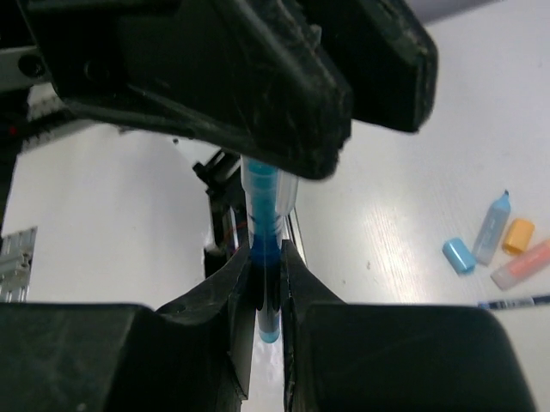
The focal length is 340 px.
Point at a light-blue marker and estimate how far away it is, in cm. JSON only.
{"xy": [485, 245], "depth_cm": 41.9}
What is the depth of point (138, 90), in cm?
8.8
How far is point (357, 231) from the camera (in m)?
0.483
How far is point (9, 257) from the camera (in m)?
0.651
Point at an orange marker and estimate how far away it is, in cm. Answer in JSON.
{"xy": [534, 261], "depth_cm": 39.7}
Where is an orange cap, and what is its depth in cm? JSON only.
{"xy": [520, 232], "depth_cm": 40.9}
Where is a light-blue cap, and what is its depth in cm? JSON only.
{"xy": [457, 253], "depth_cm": 41.9}
